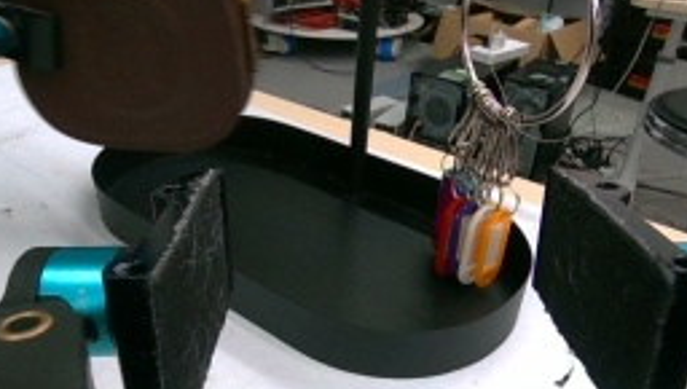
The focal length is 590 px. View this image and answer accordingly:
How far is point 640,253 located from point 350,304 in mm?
240

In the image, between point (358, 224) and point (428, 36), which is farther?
point (428, 36)

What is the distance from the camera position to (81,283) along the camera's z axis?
8.4 centimetres

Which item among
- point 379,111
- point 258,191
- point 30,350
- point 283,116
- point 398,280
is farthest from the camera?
point 379,111

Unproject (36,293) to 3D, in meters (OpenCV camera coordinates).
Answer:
(-0.044, 0.014, 0.081)

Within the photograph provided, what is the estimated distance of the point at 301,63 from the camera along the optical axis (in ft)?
9.140

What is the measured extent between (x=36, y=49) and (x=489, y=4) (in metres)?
2.887

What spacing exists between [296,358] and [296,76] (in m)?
2.404

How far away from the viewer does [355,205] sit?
40.5 cm

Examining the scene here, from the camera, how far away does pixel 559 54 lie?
2.388 meters

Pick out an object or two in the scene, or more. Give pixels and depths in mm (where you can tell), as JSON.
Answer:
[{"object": "held wallet", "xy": [132, 44], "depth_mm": 251}, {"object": "key tags", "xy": [473, 234], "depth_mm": 303}, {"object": "tray", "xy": [401, 325]}]

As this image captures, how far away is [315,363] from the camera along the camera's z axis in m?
0.275

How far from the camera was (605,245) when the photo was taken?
9.1 cm

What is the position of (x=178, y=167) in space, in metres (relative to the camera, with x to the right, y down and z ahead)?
(-0.124, -0.020, 0.441)

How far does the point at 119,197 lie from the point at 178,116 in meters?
0.159

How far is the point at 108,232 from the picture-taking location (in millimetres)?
365

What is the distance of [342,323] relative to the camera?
258 millimetres

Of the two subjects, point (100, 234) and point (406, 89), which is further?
point (406, 89)
